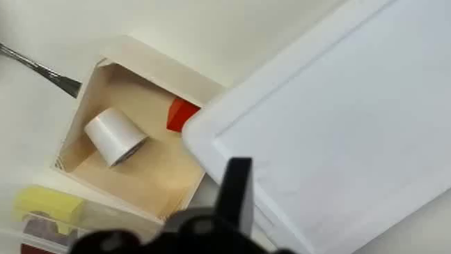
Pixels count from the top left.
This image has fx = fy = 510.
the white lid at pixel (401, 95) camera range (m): 0.448
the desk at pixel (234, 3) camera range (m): 0.476
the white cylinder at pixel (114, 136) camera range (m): 0.477
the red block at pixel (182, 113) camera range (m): 0.480
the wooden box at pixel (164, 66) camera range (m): 0.479
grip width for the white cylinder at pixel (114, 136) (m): 0.040
